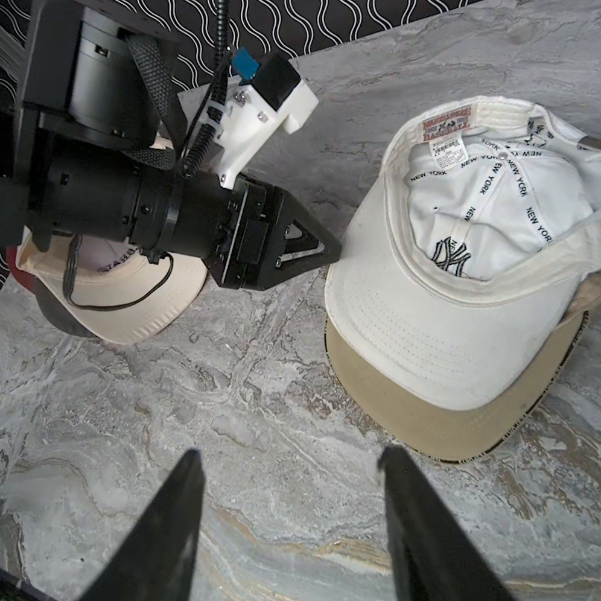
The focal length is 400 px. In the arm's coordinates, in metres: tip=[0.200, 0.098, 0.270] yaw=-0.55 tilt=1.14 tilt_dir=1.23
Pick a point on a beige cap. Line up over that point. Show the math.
Beige cap: at (457, 436)
Spot straight below the gripper: (451, 531)
Offset right in the picture ≈ 0.019 m
Offset up in the picture ≈ 0.051 m
Picture right, in the arm's axes = (cos(yaw), sin(yaw)) = (cos(-0.55), sin(-0.55)) = (0.853, -0.523)
Picture up, in the arm's axes = (-sin(yaw), cos(yaw)) = (0.523, 0.853)
Move = offset right * picture right + offset up * picture up = 0.019 * (0.853, -0.523) + 0.051 * (0.523, 0.853) = (0.043, 0.034) m
Goal = tip + move = (0.200, 0.098) + (0.043, 0.034) = (0.243, 0.132) m
Distance to move = sqrt(0.043^2 + 0.034^2) = 0.055 m
Lined up before moving (within 0.02 m)? 0.055 >= 0.02, so no
